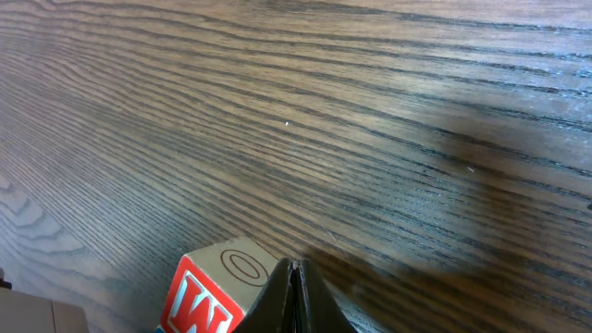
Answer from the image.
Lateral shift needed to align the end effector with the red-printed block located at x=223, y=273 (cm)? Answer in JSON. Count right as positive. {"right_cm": -2.1}
